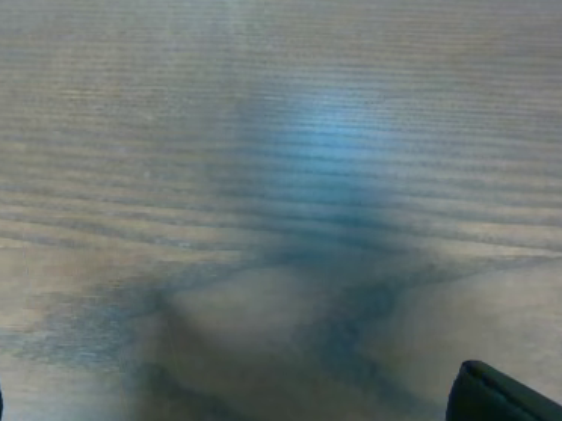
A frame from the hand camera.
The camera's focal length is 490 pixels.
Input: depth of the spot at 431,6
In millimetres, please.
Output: roughly 266 millimetres
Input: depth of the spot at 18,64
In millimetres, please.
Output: roughly 232 millimetres
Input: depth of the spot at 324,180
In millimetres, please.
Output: roughly 217 millimetres
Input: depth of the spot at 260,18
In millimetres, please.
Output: roughly 255 millimetres
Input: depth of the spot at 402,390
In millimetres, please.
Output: roughly 183 millimetres
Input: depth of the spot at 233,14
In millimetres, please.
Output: roughly 255 millimetres
